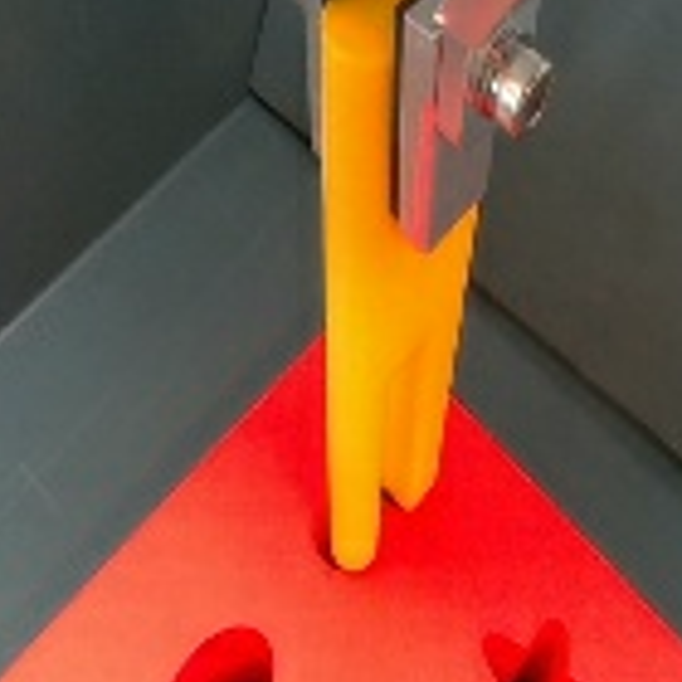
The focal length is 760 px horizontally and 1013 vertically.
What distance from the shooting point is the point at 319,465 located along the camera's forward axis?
258 millimetres

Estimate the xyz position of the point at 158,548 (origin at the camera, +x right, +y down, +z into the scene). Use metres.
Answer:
(-0.058, 0.049, 0.243)

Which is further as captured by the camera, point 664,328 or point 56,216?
point 56,216

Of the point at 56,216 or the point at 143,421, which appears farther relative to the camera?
the point at 56,216

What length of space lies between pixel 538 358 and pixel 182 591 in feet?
0.577

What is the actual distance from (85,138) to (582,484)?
0.241 m

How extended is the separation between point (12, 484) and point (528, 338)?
22.2cm

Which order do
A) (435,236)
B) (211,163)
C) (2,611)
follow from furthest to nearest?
(211,163) > (2,611) > (435,236)

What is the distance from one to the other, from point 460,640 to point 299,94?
0.750 ft

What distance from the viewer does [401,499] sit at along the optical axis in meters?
0.242

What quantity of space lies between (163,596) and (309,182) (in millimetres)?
188

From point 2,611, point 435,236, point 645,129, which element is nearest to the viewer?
point 435,236

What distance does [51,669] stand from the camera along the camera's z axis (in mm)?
227

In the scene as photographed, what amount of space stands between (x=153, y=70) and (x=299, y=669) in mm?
223

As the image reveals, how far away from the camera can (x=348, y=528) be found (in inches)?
8.63

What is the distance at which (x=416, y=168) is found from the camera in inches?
5.17

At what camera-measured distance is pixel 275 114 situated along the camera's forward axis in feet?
1.301

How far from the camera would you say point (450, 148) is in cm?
13.1

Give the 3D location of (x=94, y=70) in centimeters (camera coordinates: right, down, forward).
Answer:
(-10.7, -8.9, 33.1)

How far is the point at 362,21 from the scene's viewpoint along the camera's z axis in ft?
0.400

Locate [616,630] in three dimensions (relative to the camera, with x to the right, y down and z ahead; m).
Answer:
(0.085, 0.067, 0.234)

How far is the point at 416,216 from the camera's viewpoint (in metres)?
0.138

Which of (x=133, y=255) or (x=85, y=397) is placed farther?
(x=133, y=255)
